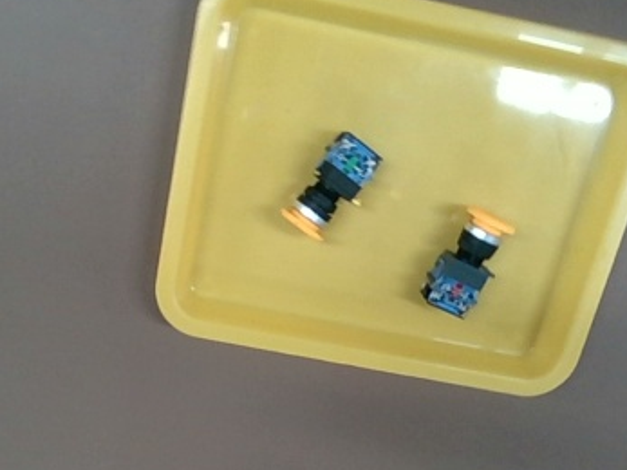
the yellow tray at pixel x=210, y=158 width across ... 33.3 cm
